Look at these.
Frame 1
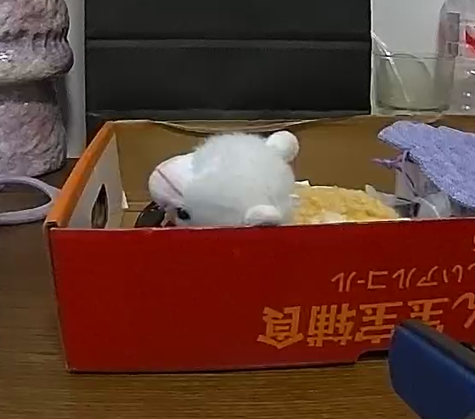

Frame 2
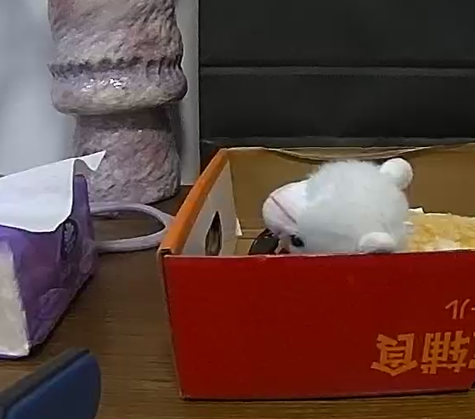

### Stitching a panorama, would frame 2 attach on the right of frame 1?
No.

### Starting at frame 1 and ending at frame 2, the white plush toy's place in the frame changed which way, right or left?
Right.

